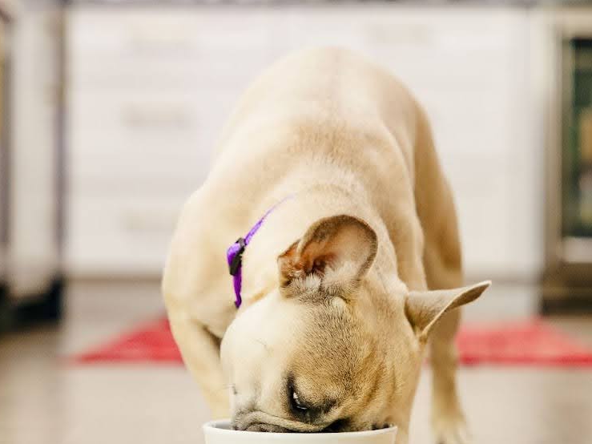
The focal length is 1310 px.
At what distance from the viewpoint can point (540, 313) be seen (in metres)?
5.26

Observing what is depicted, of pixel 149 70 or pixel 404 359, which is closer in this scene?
pixel 404 359

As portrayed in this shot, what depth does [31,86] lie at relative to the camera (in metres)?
4.33

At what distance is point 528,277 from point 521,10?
1071mm

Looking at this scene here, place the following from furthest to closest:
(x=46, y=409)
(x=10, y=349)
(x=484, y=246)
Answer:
1. (x=484, y=246)
2. (x=10, y=349)
3. (x=46, y=409)

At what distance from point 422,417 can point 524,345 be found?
134 cm

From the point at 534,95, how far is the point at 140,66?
62.3 inches

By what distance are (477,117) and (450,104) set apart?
12cm

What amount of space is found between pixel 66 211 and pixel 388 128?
3.36m

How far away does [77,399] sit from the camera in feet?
8.34

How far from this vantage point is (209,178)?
173cm

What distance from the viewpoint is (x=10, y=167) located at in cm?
404

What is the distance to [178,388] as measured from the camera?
274cm

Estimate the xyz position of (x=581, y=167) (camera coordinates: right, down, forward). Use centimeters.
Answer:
(115, -22, 525)

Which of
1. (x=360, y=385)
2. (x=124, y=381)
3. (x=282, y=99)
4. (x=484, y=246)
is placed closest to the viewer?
(x=360, y=385)

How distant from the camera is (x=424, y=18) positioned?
207 inches

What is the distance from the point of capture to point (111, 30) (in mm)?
5258

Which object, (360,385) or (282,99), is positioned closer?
(360,385)

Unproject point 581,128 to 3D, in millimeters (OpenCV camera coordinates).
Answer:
(1153, -376, 5264)

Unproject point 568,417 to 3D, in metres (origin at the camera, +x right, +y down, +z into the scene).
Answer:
(0.48, 0.34, 2.31)

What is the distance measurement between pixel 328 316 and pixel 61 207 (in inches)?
144

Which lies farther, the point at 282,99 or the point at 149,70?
the point at 149,70

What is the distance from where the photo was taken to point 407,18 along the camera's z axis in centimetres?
525
